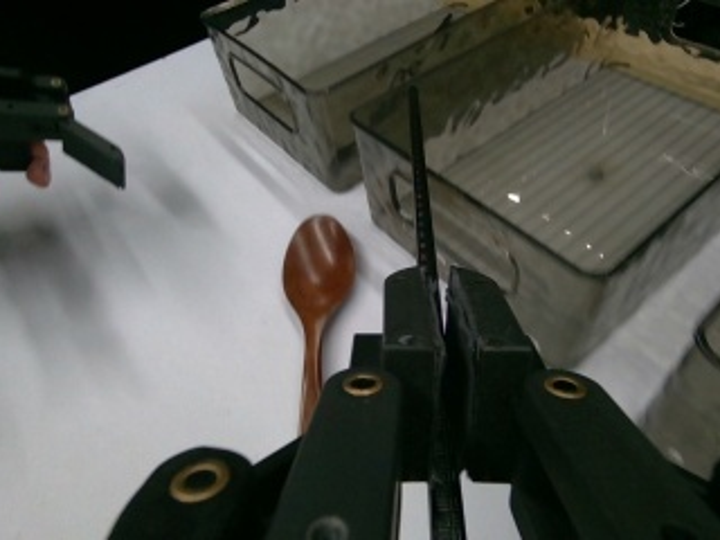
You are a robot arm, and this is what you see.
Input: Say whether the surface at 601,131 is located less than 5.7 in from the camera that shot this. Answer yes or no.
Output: No
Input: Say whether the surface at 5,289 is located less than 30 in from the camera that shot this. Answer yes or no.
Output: Yes
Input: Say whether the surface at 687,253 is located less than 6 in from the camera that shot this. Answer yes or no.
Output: No
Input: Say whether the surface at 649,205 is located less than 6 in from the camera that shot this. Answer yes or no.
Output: No
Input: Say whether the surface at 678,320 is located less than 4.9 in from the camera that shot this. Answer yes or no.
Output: No
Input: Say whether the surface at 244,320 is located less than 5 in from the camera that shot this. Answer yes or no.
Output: No
